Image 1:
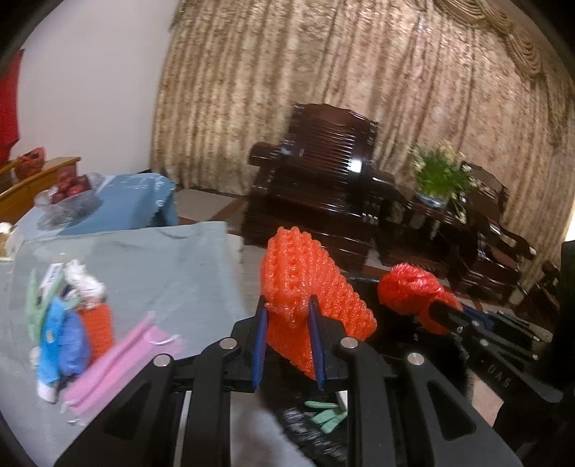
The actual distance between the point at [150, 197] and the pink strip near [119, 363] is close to seventy-two centimetres.
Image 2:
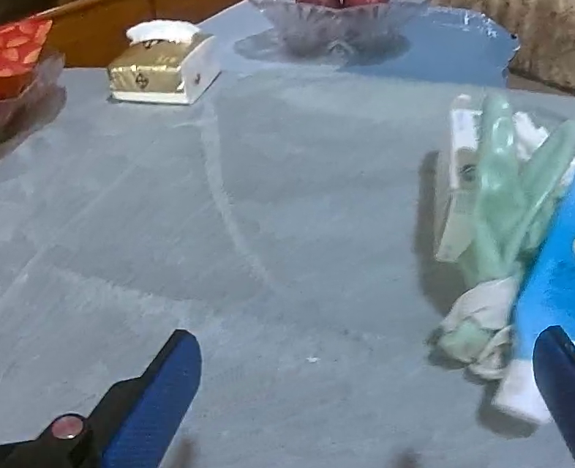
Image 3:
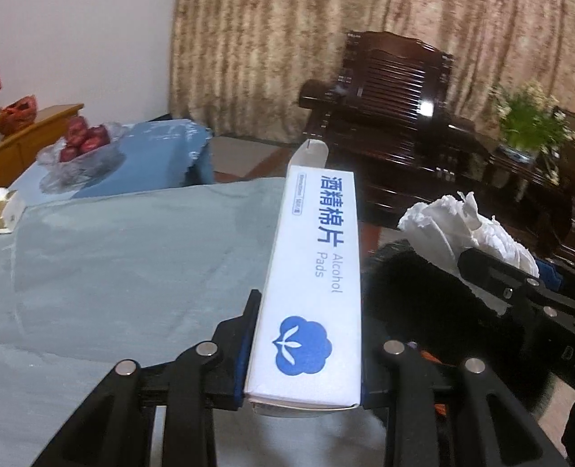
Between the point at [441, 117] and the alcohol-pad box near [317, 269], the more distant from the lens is the point at [441, 117].
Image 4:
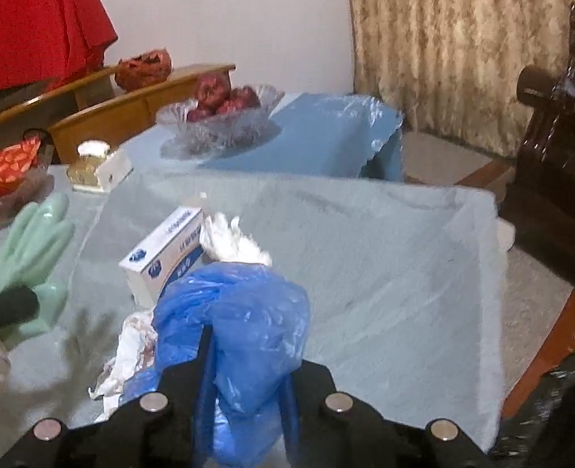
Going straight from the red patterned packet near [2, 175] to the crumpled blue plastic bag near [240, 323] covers seventy-four centimetres.
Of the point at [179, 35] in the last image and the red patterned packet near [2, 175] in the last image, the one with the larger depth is the point at [179, 35] in the last image.
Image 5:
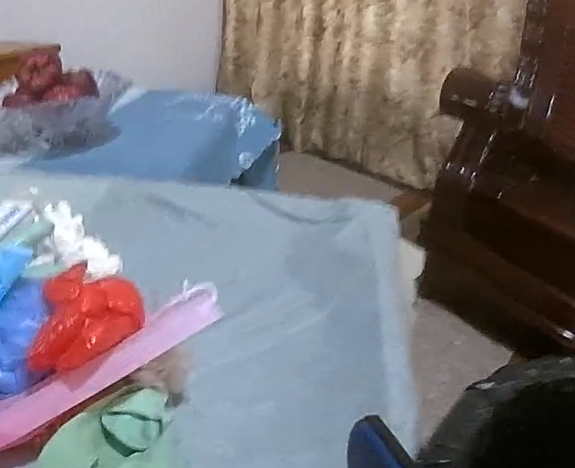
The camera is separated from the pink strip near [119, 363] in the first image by seventeen centimetres.
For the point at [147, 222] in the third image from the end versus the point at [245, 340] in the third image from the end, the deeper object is the point at [147, 222] in the third image from the end.
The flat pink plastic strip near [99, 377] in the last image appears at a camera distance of twenty-two centimetres.
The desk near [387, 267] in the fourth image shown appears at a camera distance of thirty-three centimetres.
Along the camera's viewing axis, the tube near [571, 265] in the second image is eighteen centimetres out.
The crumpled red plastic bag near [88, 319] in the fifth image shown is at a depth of twenty-three centimetres.
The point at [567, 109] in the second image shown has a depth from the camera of thirty-eight centimetres.
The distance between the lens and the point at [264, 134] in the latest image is one hundred four centimetres.
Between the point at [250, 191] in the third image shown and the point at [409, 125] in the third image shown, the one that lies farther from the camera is the point at [409, 125] in the third image shown.
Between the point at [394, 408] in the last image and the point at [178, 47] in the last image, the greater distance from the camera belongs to the point at [178, 47] in the last image.
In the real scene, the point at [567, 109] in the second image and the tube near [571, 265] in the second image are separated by twenty-nine centimetres, point to point.
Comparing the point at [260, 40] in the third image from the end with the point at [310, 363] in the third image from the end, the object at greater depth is the point at [260, 40] in the third image from the end.
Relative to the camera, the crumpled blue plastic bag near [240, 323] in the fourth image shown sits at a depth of eleven centimetres.
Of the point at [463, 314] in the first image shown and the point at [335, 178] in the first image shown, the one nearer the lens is the point at [463, 314] in the first image shown.
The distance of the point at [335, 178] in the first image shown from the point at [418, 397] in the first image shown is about one hundred seventy centimetres.
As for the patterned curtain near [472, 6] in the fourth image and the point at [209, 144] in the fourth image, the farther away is the patterned curtain near [472, 6] in the fourth image.
